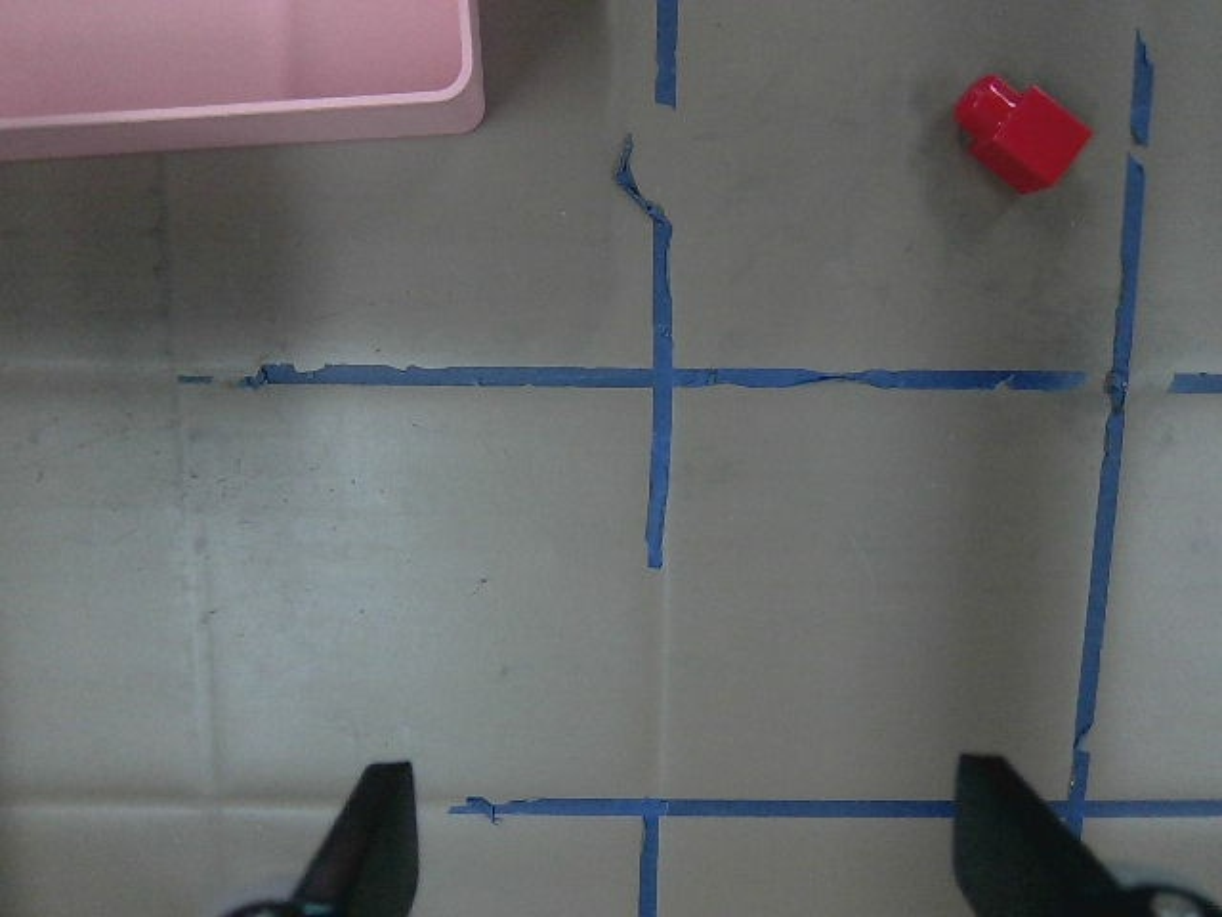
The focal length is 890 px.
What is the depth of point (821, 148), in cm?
44.0
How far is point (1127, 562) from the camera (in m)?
0.48
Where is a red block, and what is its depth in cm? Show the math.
Location: (1024, 134)
Endpoints: (968, 89), (1065, 169)
Apparent size = sqrt((1065 - 968)^2 + (169 - 89)^2) = 126 px
Actual size ≈ 5.9 cm
Depth = focal length * actual size / apparent size = 890 * 5.9 / 126 = 41.7 cm
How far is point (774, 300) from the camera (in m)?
0.45
